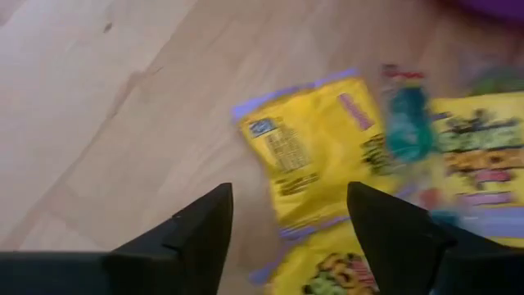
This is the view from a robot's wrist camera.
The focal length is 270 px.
| end effector tip to the yellow Sour Patch packet near (313,131) distance | 2.0 in |
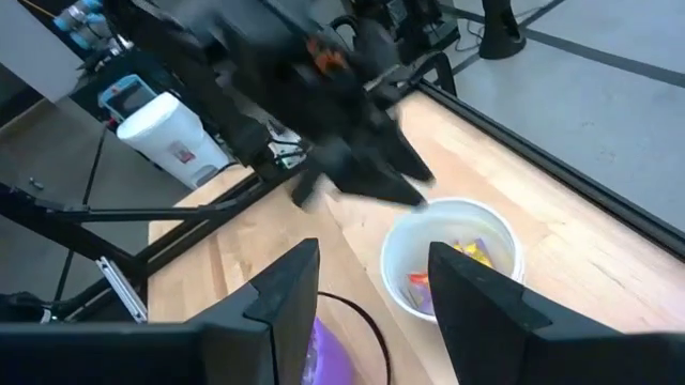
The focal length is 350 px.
| end effector tip to the white bucket near (455,219) distance | 13.5 in |
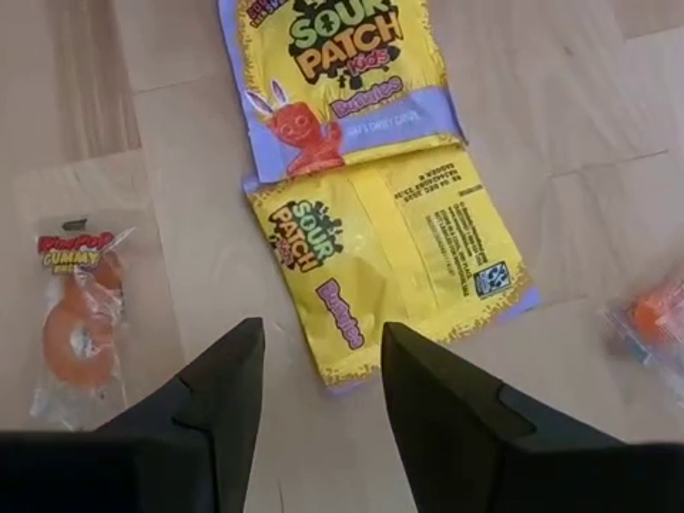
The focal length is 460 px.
| end effector tip to the yellow packet near (396,251) distance | 2.2 in |
